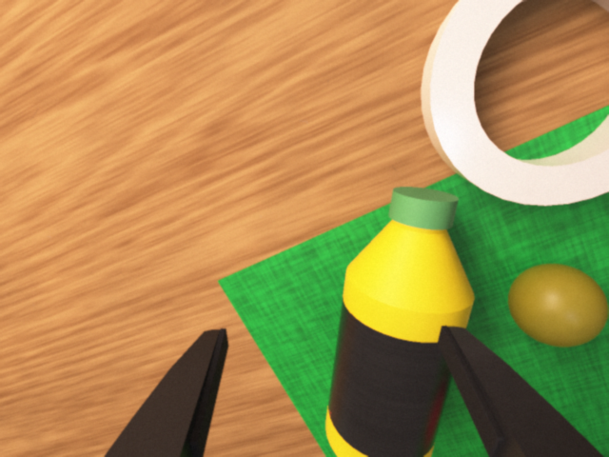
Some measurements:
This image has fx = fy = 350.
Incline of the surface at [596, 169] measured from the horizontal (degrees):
0°
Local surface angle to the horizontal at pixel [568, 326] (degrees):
10°
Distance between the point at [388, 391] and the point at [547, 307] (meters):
0.09 metres
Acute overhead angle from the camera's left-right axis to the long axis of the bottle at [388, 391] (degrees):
85°
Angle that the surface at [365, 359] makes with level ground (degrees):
35°
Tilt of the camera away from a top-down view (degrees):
20°
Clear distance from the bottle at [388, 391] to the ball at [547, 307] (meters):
0.03 metres
